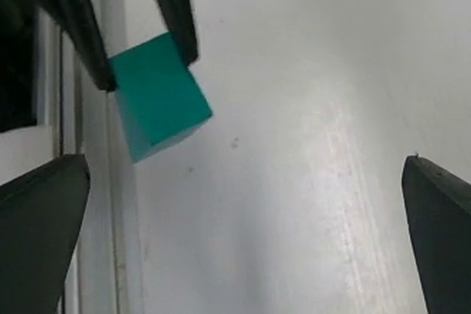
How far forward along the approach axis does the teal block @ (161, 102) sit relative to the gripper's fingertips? roughly 3.9 cm
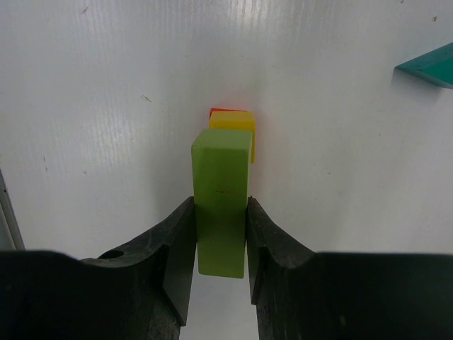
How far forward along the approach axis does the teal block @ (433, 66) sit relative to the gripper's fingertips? roughly 5.6 cm
